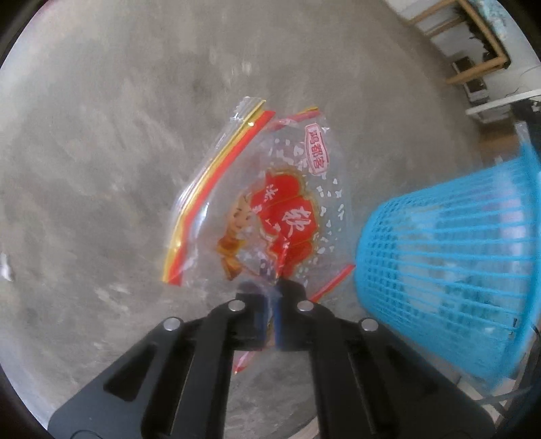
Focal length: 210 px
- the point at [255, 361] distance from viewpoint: 16.7 centimetres
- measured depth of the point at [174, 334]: 6.4 centimetres
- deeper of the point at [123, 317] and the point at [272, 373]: the point at [272, 373]
